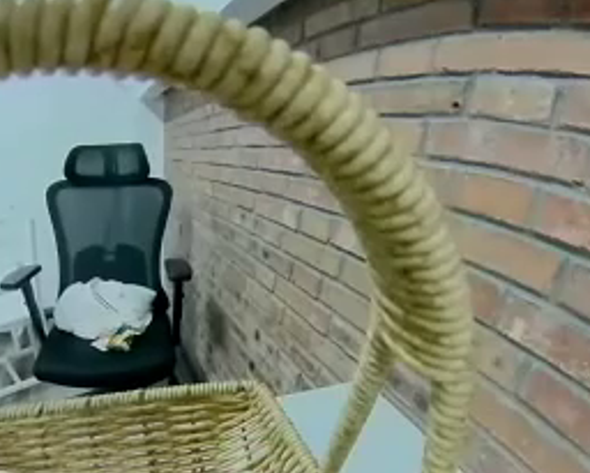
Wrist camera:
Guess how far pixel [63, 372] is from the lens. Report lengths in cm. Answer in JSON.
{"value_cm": 93.0}
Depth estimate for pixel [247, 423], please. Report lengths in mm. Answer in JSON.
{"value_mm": 153}
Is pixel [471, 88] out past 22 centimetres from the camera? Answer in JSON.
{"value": true}
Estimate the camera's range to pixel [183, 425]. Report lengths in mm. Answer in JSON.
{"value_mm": 143}
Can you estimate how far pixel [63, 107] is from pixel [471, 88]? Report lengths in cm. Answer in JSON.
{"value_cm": 218.9}
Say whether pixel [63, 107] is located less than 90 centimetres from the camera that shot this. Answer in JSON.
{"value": false}
